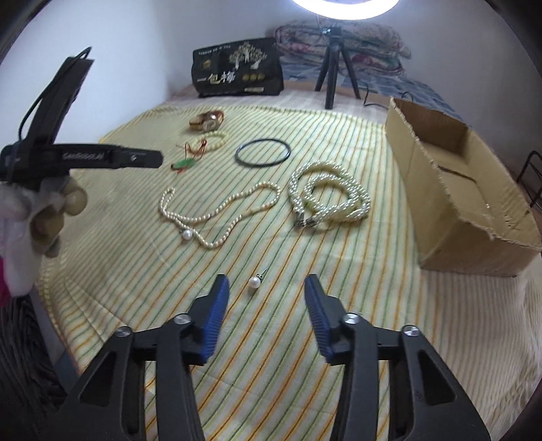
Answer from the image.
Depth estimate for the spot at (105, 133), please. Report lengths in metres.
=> 0.379 m
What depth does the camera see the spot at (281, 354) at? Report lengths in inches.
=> 4.5 in
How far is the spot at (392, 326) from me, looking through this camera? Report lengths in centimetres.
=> 11.4 cm
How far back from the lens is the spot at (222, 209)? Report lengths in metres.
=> 0.197 m
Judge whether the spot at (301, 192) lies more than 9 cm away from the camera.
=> yep
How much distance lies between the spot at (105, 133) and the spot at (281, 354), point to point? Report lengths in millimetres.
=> 594 mm
